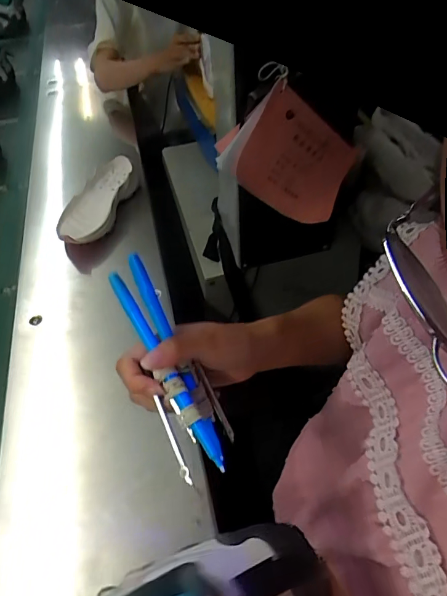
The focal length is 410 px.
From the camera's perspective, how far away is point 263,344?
0.345 m

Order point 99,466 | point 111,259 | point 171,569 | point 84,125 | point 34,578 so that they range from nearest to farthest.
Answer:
point 171,569, point 34,578, point 99,466, point 111,259, point 84,125

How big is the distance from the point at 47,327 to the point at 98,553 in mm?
307

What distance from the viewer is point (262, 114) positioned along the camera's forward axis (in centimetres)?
49.2

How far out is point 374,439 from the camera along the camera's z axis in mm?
339

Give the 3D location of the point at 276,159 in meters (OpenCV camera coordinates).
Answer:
(0.068, -0.177, 0.528)

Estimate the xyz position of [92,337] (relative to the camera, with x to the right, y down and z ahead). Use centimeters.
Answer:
(-18.3, 5.5, 57.7)

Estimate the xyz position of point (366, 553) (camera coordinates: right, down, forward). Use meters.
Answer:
(0.113, 0.201, 0.326)

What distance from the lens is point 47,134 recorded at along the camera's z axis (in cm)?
85.6

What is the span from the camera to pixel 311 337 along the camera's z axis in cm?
41.6

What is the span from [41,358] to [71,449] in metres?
0.142

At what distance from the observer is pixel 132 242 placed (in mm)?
761

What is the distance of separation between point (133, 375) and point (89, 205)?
1.732 feet

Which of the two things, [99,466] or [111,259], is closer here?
[99,466]

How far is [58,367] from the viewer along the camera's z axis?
55.4 centimetres

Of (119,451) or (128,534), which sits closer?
(128,534)

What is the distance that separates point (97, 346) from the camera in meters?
0.571

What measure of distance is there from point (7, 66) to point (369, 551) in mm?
1164

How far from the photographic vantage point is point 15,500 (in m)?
0.455

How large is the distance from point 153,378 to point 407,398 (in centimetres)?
19.4

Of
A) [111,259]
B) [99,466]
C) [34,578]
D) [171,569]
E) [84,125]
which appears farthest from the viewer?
[84,125]

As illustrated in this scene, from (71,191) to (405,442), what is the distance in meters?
0.792

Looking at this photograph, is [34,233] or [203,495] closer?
[203,495]
